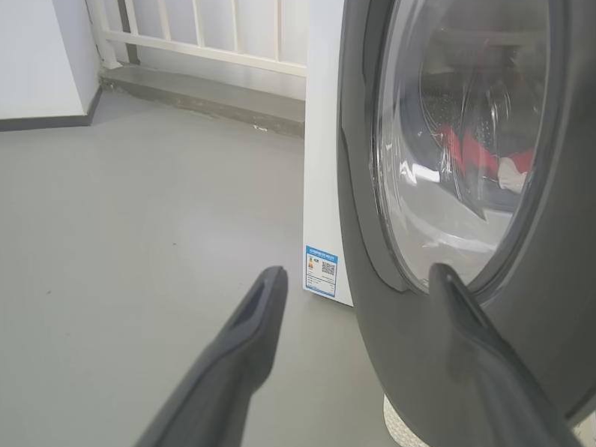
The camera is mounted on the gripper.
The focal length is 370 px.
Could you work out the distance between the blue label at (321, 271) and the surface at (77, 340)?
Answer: Approximately 17.1 in
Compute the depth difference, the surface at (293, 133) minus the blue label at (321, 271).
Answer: Approximately 25.2 in
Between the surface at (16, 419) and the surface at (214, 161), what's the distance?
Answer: Approximately 32.1 in
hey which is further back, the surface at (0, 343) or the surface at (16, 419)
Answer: The surface at (0, 343)
